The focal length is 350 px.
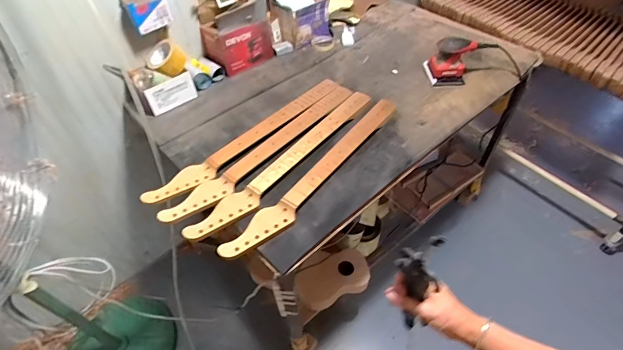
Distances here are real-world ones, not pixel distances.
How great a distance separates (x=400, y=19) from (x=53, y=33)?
115.8 cm

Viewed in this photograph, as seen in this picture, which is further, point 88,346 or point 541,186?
point 541,186

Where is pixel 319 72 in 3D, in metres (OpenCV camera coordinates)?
(0.026, -0.352, 1.199)

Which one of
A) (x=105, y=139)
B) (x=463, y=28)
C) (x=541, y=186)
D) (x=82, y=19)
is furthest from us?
(x=541, y=186)

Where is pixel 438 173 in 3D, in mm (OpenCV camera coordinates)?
(569, -5, 1557)

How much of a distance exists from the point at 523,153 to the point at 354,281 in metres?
1.51

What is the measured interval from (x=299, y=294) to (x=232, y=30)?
909 millimetres

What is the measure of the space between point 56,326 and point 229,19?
1.08 metres

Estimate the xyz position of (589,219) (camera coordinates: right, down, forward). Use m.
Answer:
(1.360, 0.219, 1.701)

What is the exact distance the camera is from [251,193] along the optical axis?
0.84 metres

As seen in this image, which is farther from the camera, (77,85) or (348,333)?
(348,333)

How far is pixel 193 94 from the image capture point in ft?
3.56

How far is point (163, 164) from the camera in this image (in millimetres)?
969

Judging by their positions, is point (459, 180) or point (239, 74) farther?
point (459, 180)

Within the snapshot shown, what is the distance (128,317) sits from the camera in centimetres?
142.7

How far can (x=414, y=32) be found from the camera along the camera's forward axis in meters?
1.36

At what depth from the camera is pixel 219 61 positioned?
3.752 ft

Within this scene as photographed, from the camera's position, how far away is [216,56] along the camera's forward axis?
3.740 feet

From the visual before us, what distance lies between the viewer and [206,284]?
1.29 metres

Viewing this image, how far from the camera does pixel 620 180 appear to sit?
186.5 cm

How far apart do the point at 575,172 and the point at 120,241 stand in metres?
2.45

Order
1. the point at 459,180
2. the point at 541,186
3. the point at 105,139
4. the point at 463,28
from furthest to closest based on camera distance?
the point at 541,186, the point at 459,180, the point at 463,28, the point at 105,139

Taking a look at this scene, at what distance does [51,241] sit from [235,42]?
1.03 metres
